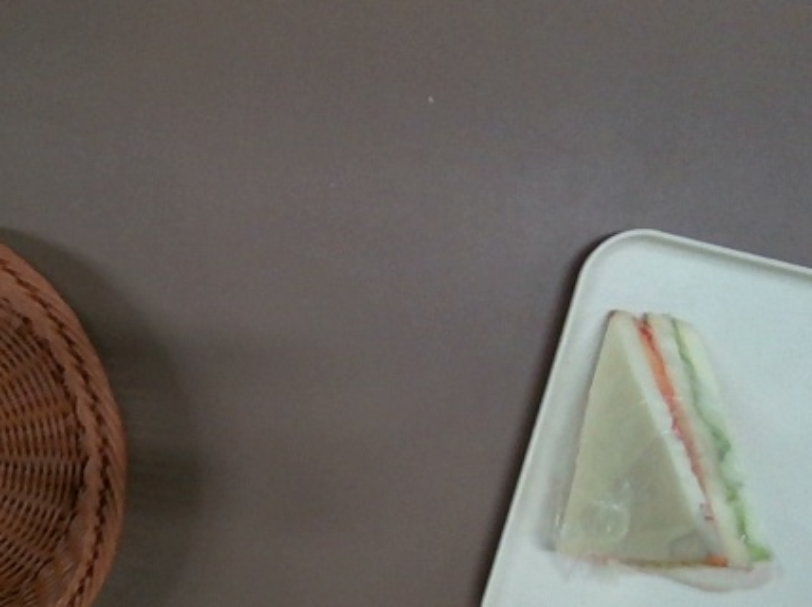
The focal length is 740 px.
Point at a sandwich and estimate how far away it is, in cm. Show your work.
Location: (657, 500)
Opposite edges: (659, 568), (698, 335)
Apparent size = √((698 − 659)² + (568 − 335)²) = 236 px
Actual size ≈ 13.4 cm
Distance = focal length × actual size ÷ apparent size = 740 × 13.4 ÷ 236 = 42.0 cm
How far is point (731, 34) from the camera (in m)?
0.402
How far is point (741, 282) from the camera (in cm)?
41.5
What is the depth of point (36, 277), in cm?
39.1
